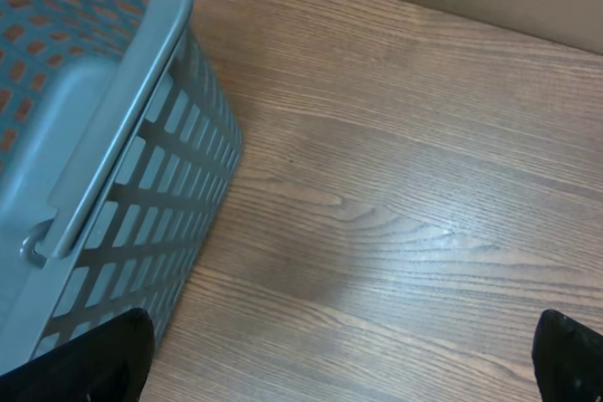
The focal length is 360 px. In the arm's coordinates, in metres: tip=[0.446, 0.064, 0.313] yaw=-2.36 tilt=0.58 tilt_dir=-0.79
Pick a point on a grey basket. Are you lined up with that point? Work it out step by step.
Grey basket: pixel (111, 135)
Where the gripper would land: (335, 265)
Offset right in the image ≈ -0.095 m
Offset up in the image ≈ 0.066 m
Image right, in the arm's axes = (cos(yaw), sin(yaw)) = (cos(-2.36), sin(-2.36)) = (-0.710, -0.704)
Image up, in the arm's axes = (-sin(yaw), cos(yaw)) = (0.704, -0.710)
Move = offset right × image right + offset up × image up = -0.095 × (-0.710, -0.704) + 0.066 × (0.704, -0.710) = (0.114, 0.020) m
New position = tip + move = (0.446, 0.064) + (0.114, 0.020) = (0.560, 0.084) m
Length of the move = √(0.114² + 0.020²) = 0.116 m
Lined up (within 0.02 m)? 0.116 ≥ 0.02, so no
